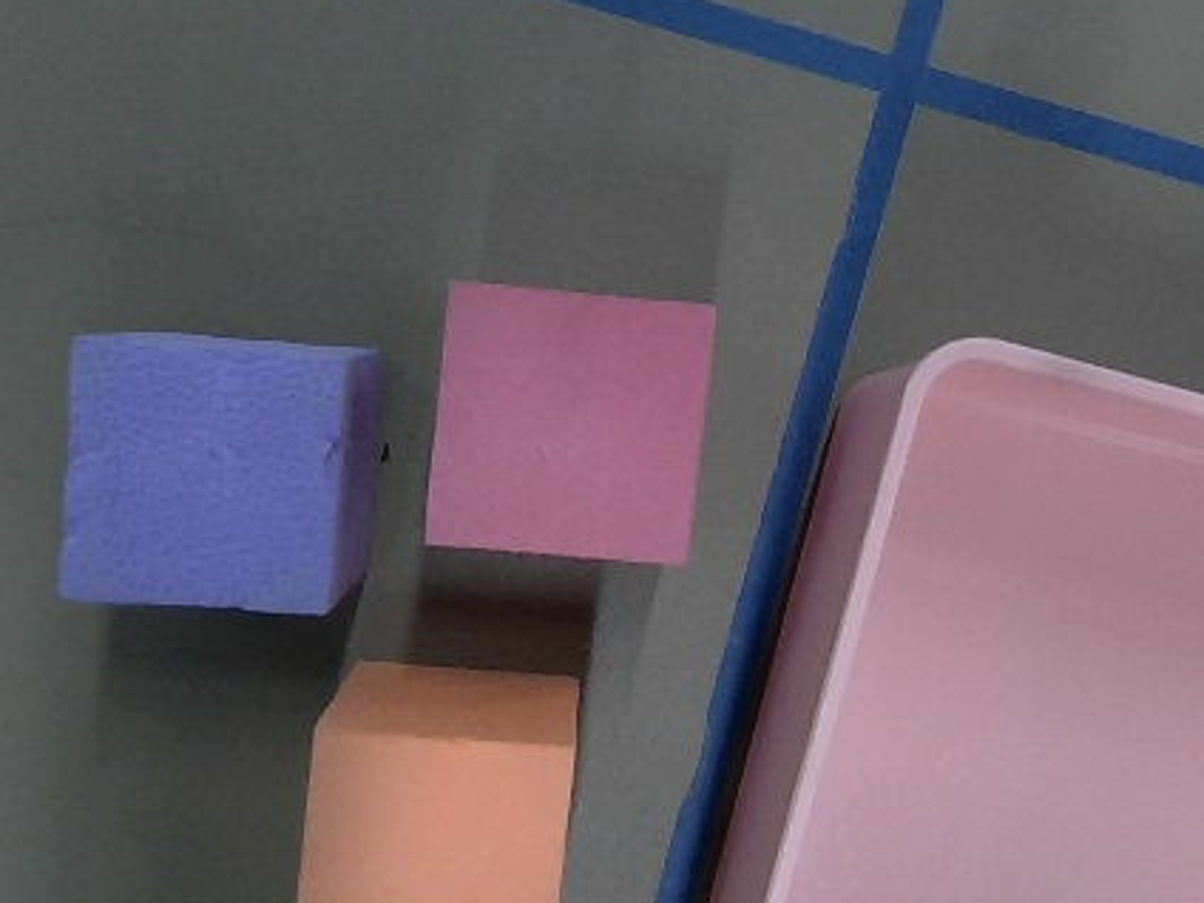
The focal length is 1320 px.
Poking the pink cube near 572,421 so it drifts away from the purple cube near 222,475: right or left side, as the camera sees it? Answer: left
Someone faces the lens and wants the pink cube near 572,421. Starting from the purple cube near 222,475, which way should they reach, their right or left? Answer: left
